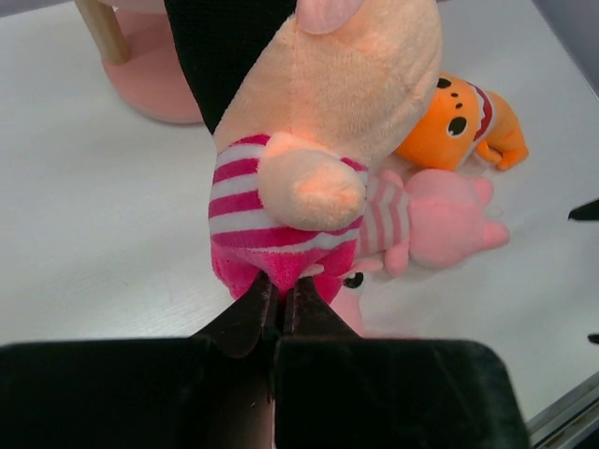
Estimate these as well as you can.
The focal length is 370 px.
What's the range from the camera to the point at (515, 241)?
Close to 47.5 cm.
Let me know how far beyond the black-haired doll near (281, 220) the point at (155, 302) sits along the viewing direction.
Around 27.7 cm deeper.
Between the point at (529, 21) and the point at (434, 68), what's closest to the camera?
The point at (434, 68) is nearer the lens.
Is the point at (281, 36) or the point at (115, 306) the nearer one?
That's the point at (281, 36).
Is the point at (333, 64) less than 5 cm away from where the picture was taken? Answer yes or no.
no
